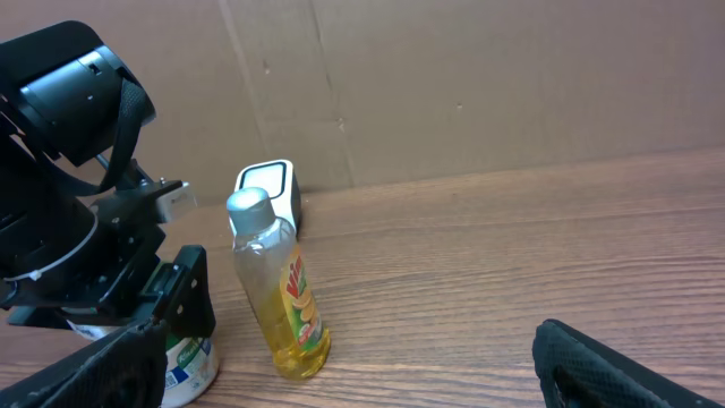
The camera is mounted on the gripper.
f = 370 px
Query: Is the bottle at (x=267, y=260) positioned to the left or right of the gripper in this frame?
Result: left
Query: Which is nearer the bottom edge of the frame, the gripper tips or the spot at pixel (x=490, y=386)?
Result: the spot at pixel (x=490, y=386)
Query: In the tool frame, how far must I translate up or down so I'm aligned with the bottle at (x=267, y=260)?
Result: 3.0 inches down
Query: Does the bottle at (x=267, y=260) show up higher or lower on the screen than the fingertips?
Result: higher
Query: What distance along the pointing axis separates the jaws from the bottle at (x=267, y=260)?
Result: approximately 5.9 inches
